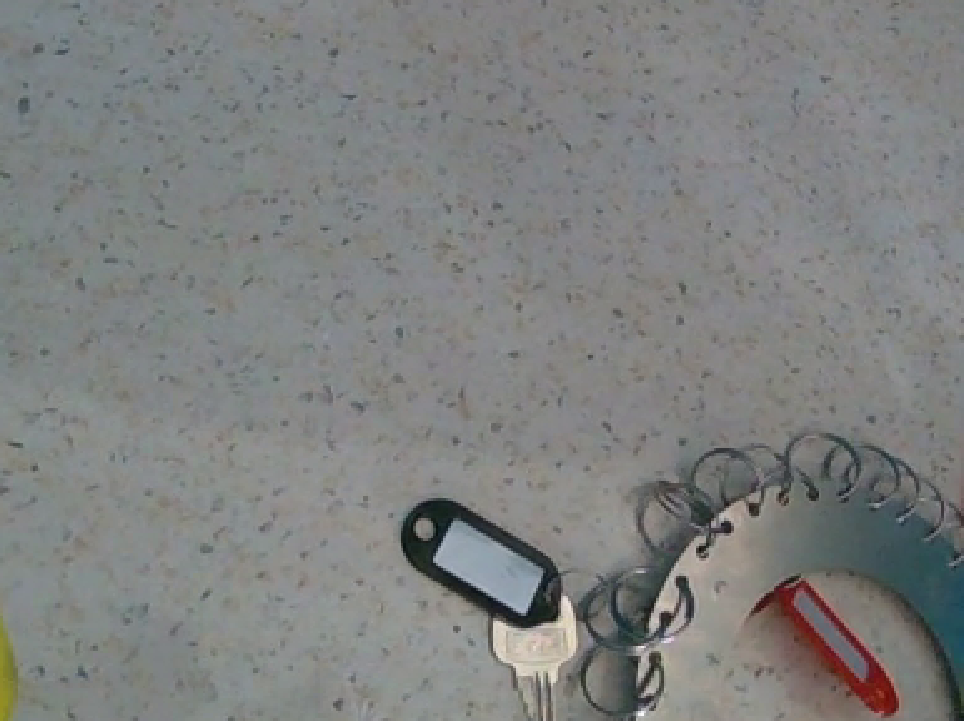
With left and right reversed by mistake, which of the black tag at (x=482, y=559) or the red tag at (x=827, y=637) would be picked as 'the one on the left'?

The red tag

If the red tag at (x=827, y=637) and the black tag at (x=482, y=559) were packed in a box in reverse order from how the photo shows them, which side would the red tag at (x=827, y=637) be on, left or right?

Left

